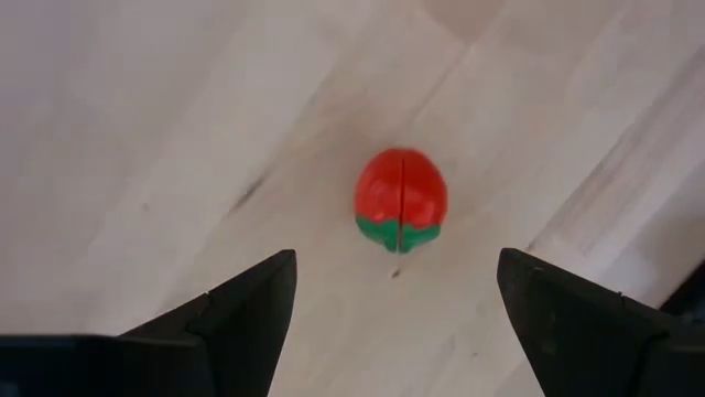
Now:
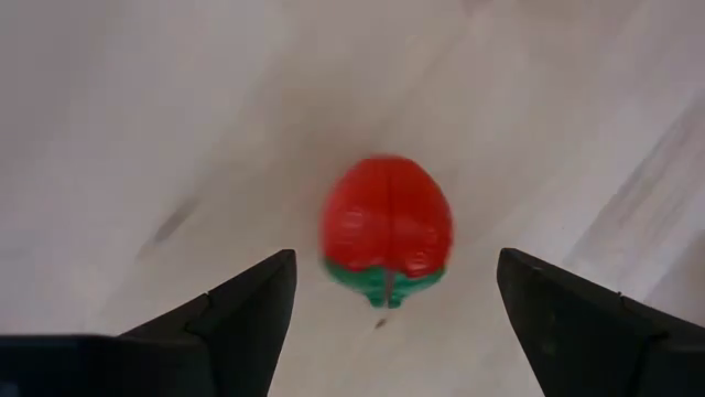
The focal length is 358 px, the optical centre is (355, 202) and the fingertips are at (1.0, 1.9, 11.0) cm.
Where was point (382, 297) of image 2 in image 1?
[395, 245]
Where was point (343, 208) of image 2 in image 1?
[371, 182]
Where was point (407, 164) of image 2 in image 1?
[416, 155]
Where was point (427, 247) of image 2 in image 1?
[428, 211]
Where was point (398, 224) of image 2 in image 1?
[407, 195]
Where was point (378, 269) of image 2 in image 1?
[392, 224]
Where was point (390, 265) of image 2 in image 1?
[401, 222]
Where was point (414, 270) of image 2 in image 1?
[418, 224]
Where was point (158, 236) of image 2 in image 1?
[243, 198]
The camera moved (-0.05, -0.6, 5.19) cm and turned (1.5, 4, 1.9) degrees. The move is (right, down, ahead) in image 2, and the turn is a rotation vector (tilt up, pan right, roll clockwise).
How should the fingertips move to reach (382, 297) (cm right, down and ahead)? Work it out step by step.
In image 1: (395, 245)
Lens distortion: small
Corrected for the turn = (395, 245) rotated by (-1.5, -4, -1.9) degrees = (372, 253)
Disparity in y = 253 − 297 = -44 px
Pixels from centre = 253 − 202 = 51 px
Depth = (focal length × move down − pixels from centre × move ahead) ÷ disparity = (358 × (-0.6) − 51 × 5.19) ÷ (-44) = (-214.8 − 264.69) ÷ (-44) = -479.49 ÷ (-44) = 10.9 cm
Right of the camera = (x − centre x) × depth ÷ focal length = (382 − 355) × 10.9 ÷ 358 = 0.8 cm
Down from the camera = (y − centre y) × depth ÷ focal length = (297 − 202) × 10.9 ÷ 358 = 2.9 cm
From the fingertips = (right, down, depth) − fingertips = (0.8, 2.9, 10.9) − (1.0, 1.9, 11.0) = (-0.2, 1.0, -0.1) cm
Between the fingers? yes
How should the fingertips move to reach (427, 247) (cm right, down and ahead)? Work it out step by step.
In image 1: (428, 211)
Lens distortion: small
Corrected for the turn = (428, 211) rotated by (-1.5, -4, -1.9) degrees = (403, 218)
Disparity in y = 218 − 247 = -29 px
Pixels from centre = 218 − 202 = 16 px
Depth = (focal length × move down − pixels from centre × move ahead) ÷ disparity = (358 × (-0.6) − 16 × 5.19) ÷ (-29) = (-214.8 − 83.04) ÷ (-29) = -297.84 ÷ (-29) = 10.3 cm
Right of the camera = (x − centre x) × depth ÷ focal length = (427 − 355) × 10.3 ÷ 358 = 2.1 cm
Down from the camera = (y − centre y) × depth ÷ focal length = (247 − 202) × 10.3 ÷ 358 = 1.3 cm
From the fingertips = (right, down, depth) − fingertips = (2.1, 1.3, 10.3) − (1.0, 1.9, 11.0) = (1.1, -0.6, -0.7) cm
Between the fingers? yes
